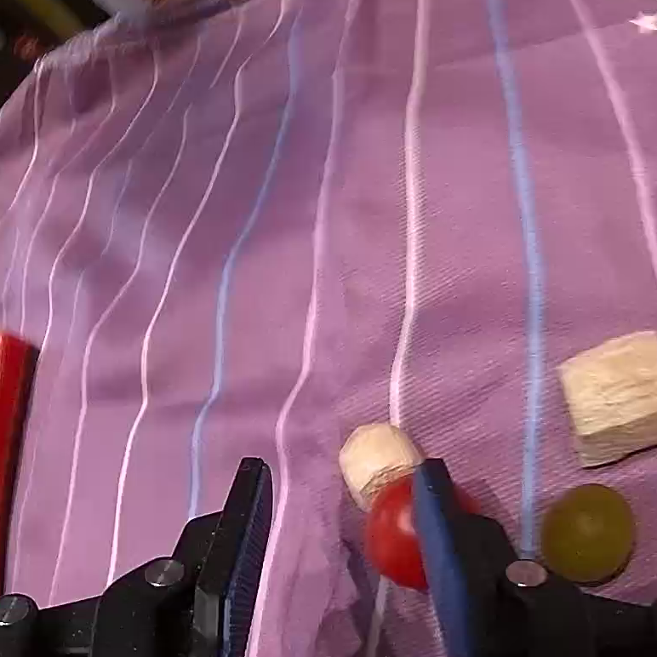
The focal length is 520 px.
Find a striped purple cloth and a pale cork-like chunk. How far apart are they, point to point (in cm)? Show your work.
Striped purple cloth: pixel (191, 228), depth ≈ 26.2 cm
Pale cork-like chunk: pixel (378, 453), depth ≈ 14.3 cm
Difference across the image ≈ 12.5 cm
Depth difference = 26.2 - 14.3 = 11.9 cm
Distance = √(difference across the image² + depth difference²) = √(12.5² + 11.9²) = 17.3 cm
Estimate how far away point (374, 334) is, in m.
0.180
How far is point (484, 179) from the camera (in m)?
0.182
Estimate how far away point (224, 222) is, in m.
0.250
